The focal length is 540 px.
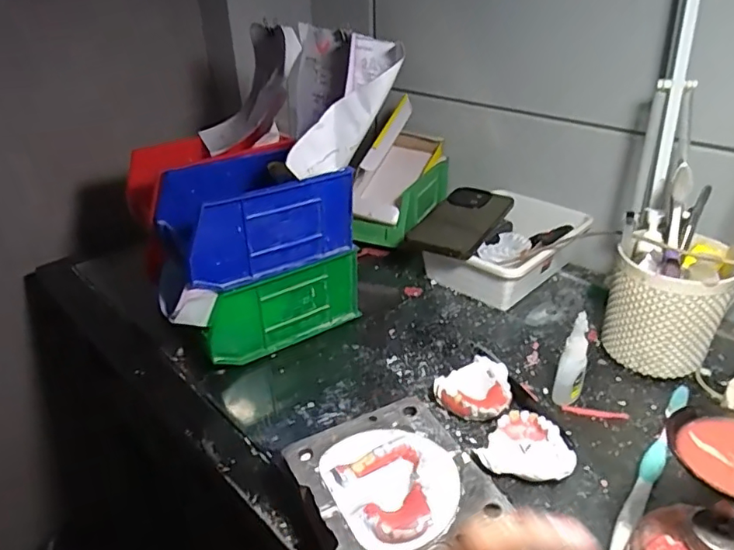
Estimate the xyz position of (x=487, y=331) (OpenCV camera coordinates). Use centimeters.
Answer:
(12.6, 6.0, 56.9)

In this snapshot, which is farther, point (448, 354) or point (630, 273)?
point (448, 354)

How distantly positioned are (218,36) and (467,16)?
40.1cm

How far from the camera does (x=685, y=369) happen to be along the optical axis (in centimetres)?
49.2

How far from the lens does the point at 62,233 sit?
0.772 m

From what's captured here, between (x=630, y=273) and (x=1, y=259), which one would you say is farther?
(x=1, y=259)

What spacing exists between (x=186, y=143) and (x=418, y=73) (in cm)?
52.1

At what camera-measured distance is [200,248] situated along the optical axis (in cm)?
45.2

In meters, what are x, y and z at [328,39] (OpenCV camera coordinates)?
(-0.035, -0.210, 0.488)

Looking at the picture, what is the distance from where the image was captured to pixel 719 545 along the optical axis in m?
0.292

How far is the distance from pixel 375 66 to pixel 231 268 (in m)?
0.212

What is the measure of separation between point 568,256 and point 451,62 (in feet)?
1.542

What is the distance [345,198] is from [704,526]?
1.202 ft

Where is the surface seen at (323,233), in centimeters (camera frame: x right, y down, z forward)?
(-4.2, -4.0, 52.2)

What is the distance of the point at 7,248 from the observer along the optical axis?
76.2 centimetres

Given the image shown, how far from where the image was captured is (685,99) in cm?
49.6

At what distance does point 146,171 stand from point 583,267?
520 millimetres

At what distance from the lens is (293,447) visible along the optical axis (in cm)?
39.1

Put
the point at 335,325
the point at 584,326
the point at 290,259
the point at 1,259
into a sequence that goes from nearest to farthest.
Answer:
the point at 584,326 < the point at 290,259 < the point at 335,325 < the point at 1,259

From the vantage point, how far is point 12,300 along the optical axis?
0.802 m

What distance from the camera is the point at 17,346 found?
836 millimetres

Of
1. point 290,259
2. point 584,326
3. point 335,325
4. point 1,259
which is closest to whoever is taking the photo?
point 584,326

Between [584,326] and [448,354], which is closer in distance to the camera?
[584,326]
